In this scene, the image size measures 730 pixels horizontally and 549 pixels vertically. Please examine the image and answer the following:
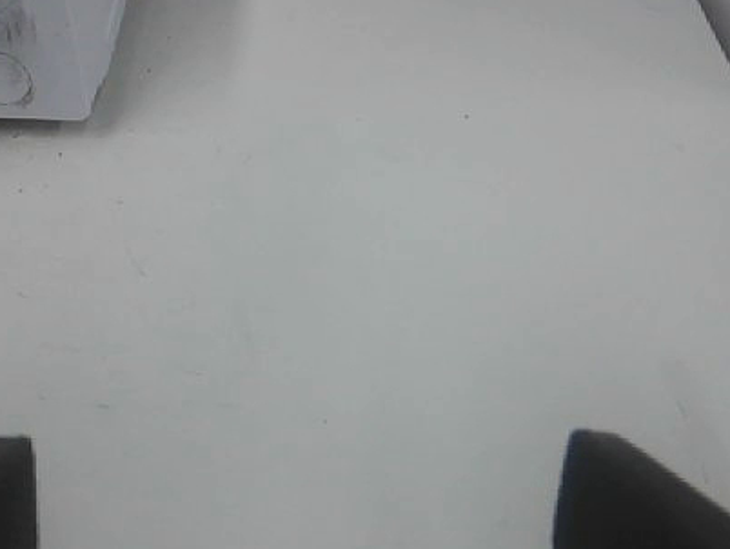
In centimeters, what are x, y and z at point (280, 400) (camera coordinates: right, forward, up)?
(-3.8, 40.9, -5.7)

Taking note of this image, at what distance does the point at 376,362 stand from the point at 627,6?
0.363 meters

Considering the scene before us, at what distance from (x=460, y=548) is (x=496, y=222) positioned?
18.9cm

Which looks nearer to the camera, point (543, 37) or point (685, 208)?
point (685, 208)

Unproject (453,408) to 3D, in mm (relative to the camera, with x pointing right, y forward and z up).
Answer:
(39, 412, -60)

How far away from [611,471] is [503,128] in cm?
46.0

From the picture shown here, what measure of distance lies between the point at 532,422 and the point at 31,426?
222 millimetres

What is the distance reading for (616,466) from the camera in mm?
108

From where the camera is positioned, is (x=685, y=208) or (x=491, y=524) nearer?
(x=491, y=524)

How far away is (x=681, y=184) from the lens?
526 millimetres

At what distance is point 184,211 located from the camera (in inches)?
19.08

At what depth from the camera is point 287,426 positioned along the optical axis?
401 millimetres

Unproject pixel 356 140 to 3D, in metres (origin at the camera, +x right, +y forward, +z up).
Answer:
(-0.005, 0.533, 0.079)

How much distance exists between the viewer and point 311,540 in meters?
0.366

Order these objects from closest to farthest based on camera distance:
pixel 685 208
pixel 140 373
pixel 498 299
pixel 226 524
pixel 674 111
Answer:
pixel 226 524, pixel 140 373, pixel 498 299, pixel 685 208, pixel 674 111

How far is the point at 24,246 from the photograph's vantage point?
0.461 m

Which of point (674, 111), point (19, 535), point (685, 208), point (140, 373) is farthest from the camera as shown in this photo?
point (674, 111)

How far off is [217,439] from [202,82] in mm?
258

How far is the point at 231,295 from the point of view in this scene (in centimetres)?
44.8

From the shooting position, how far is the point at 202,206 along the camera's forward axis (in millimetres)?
489

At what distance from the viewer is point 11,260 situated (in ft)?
1.490

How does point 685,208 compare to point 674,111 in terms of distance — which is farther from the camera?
point 674,111

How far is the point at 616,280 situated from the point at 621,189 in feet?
0.232
